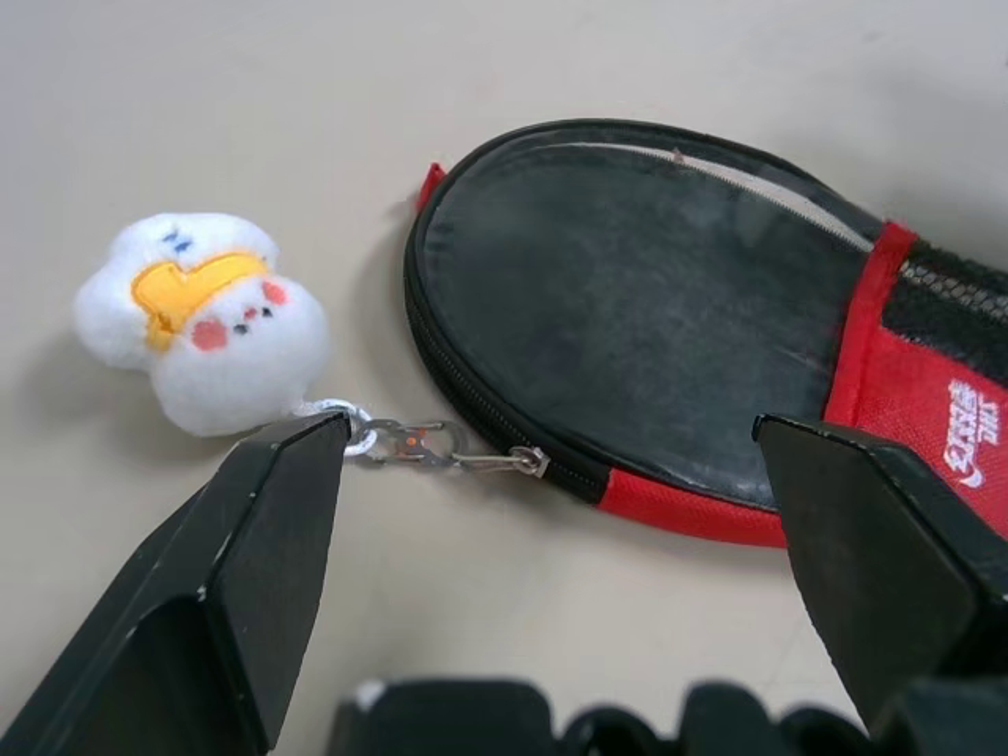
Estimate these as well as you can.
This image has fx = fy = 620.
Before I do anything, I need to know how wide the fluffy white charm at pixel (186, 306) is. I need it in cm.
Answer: Just about 6.3 centimeters.
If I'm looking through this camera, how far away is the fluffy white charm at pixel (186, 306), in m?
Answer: Somewhere near 0.150 meters.
